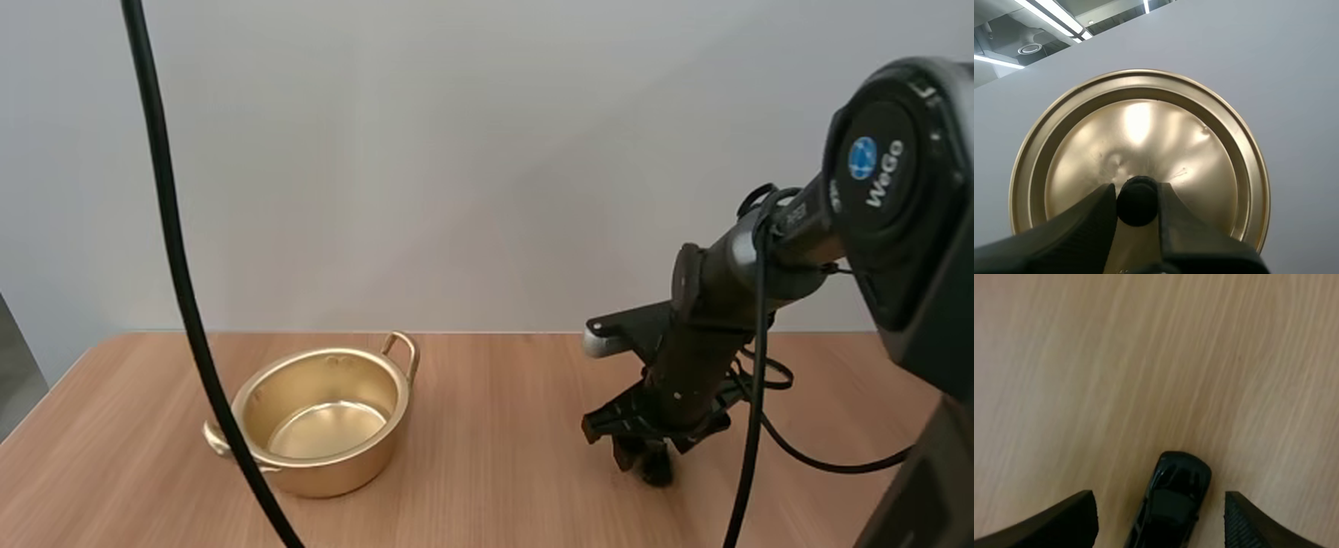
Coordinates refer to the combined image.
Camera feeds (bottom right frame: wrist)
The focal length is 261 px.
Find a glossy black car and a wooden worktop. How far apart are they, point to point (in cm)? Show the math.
Glossy black car: at (1167, 524), depth ≈ 11.5 cm
Wooden worktop: at (1175, 367), depth ≈ 13.5 cm
Difference across the image ≈ 7.4 cm
Depth difference = 13.5 - 11.5 = 2.0 cm
Straight-line distance = √(difference across the image² + depth difference²) = √(7.4² + 2.0²) = 7.7 cm
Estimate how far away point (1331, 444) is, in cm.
14.0
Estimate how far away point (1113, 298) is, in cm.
13.2
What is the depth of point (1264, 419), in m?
0.138
